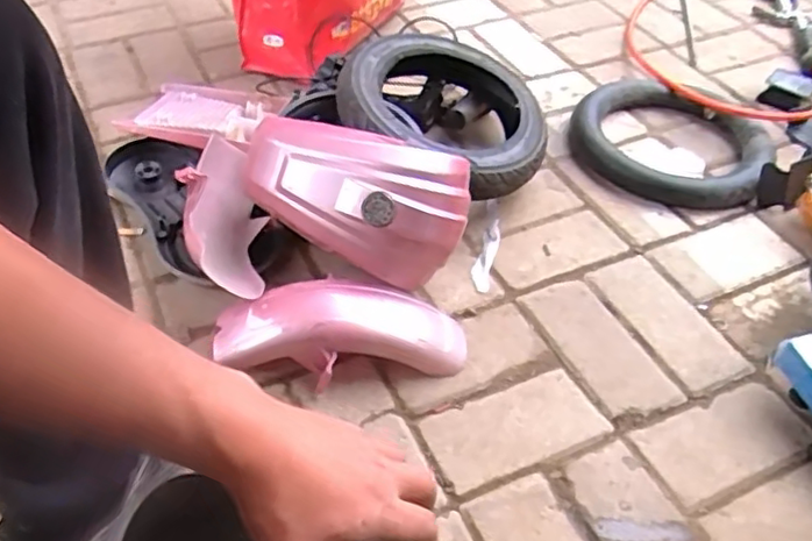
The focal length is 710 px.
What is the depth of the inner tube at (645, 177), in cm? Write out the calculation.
Opposite edges: (573, 110), (758, 185)
Physical size ≈ 29.6 cm
Apparent size = sqrt((758 - 573)^2 + (185 - 110)^2) = 200 px
Distance = focal length * physical size / apparent size = 710 * 29.6 / 200 = 105.1 cm
